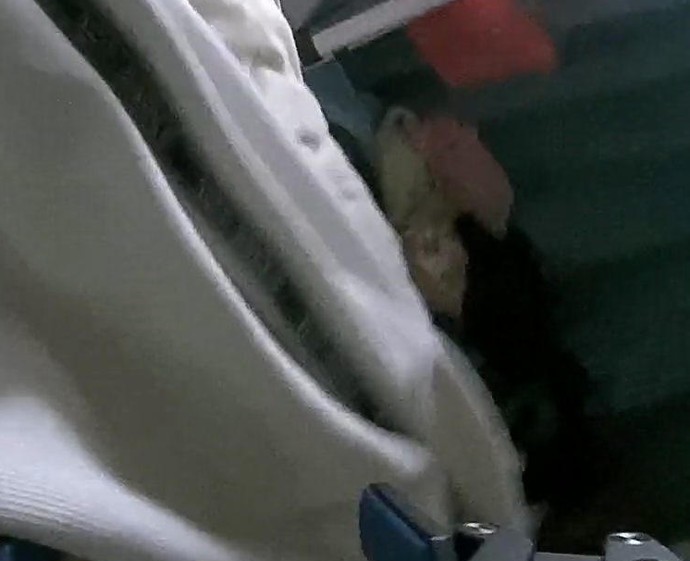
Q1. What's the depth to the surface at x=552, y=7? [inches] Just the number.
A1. 46.3

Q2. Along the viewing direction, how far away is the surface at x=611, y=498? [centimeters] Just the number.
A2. 150.1

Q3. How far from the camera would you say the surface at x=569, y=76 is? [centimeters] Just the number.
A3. 123.3

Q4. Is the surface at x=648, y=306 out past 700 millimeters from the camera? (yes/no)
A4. Yes.

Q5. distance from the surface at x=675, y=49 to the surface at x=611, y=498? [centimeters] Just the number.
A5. 99.6

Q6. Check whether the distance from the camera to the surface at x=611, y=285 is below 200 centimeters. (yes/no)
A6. Yes.

